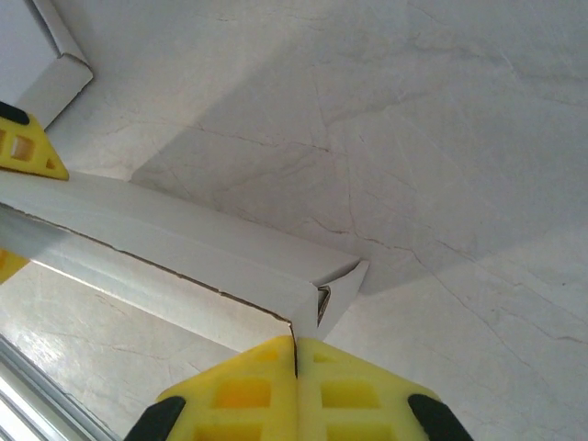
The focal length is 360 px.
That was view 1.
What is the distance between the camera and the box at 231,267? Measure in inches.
4.6 inches.
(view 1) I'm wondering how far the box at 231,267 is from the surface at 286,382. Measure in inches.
2.1 inches.
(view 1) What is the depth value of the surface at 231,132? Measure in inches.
10.2 inches.
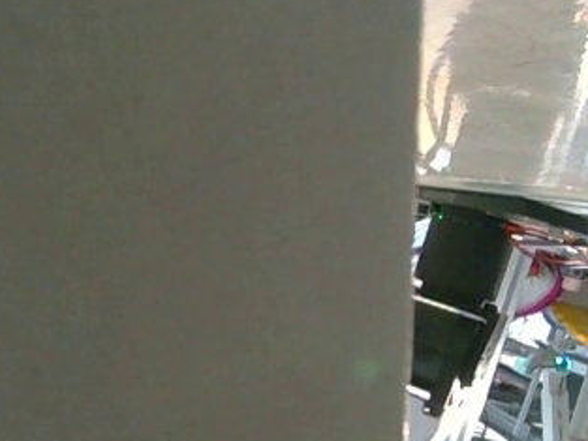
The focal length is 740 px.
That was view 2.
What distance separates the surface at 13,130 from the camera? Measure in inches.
1.9 inches.
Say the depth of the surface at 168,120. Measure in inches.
2.0 inches.
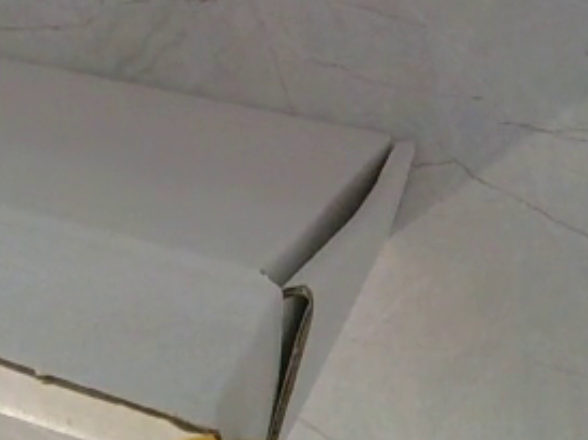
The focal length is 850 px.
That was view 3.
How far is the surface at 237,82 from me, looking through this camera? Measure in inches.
9.3 inches.
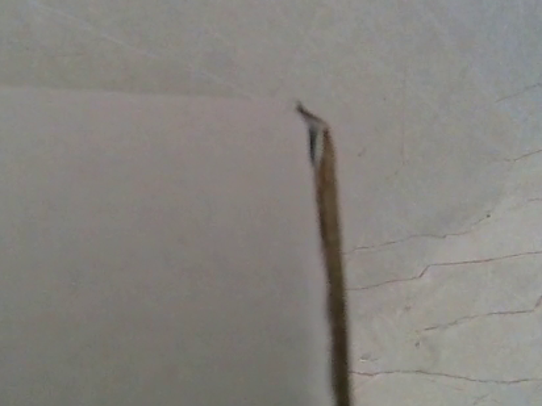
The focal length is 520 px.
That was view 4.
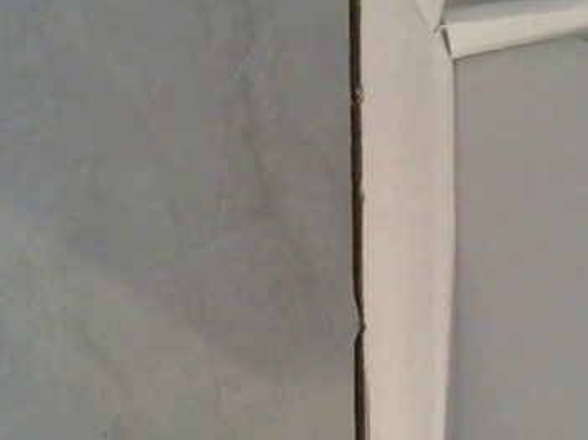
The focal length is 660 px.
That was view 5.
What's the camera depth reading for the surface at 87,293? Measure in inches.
11.8 inches.
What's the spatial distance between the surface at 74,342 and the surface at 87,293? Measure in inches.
1.1 inches.
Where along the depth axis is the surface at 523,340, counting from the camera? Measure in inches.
9.4 inches.
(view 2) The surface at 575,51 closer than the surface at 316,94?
No.
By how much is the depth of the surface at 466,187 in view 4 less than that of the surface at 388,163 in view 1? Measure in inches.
3.5 inches.
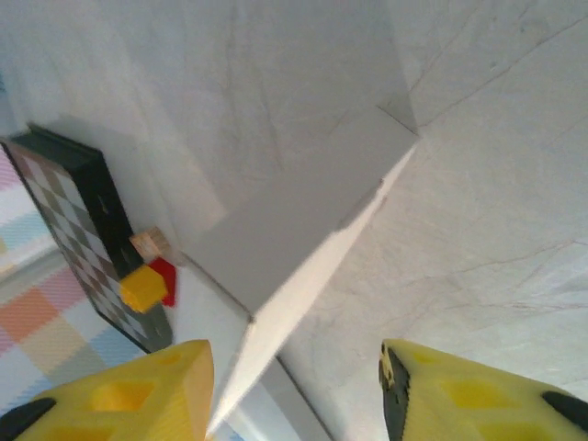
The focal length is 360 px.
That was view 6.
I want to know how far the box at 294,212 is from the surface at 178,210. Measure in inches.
10.3 inches.
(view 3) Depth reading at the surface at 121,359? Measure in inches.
3.8 inches.
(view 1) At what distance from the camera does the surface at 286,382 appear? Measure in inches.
2.7 inches.
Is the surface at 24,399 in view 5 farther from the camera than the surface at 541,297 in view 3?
Yes.
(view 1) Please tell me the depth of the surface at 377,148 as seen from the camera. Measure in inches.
8.9 inches.
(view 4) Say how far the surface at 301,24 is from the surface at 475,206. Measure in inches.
2.5 inches.
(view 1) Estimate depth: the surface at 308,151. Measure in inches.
9.5 inches.
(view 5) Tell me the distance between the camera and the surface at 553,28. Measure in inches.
8.5 inches.
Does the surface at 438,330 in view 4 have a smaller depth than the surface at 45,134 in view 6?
Yes.
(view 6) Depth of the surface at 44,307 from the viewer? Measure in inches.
29.8 inches.
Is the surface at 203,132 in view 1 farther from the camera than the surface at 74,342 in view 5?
No.
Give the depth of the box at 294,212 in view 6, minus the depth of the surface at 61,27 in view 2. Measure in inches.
3.0 inches.
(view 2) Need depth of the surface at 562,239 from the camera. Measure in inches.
20.5 inches.
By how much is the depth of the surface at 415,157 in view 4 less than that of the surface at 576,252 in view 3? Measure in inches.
3.5 inches.
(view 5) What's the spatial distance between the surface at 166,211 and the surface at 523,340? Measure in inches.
6.0 inches.
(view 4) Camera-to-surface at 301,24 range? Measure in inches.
4.8 inches.
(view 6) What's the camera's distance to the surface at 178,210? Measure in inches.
14.2 inches.
